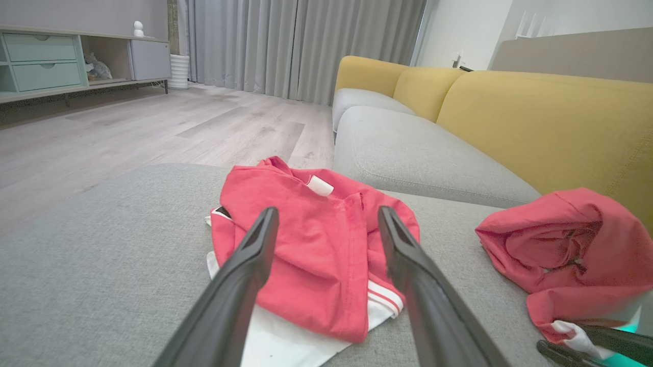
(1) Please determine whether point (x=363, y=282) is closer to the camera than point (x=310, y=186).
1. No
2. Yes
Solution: 2
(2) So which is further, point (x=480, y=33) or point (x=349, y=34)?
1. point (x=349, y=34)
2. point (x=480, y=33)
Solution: 1
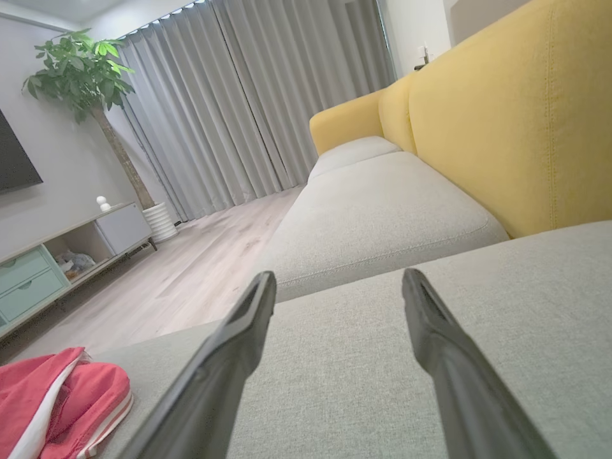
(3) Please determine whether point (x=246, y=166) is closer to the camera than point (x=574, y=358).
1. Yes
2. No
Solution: 2
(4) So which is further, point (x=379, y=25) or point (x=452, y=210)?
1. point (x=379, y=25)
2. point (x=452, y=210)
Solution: 1
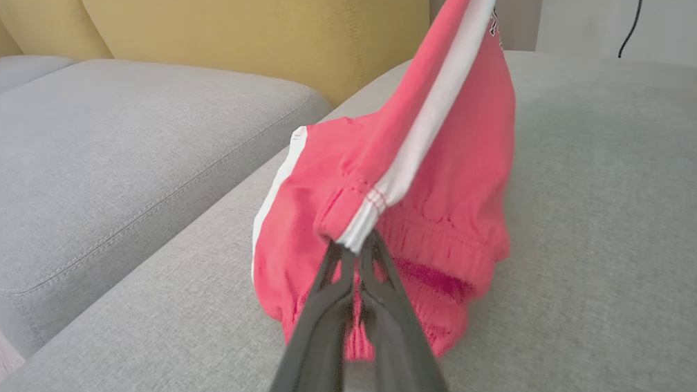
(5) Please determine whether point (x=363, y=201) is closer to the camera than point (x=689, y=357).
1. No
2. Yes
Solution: 2
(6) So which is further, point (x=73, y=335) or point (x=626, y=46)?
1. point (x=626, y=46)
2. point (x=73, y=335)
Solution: 1
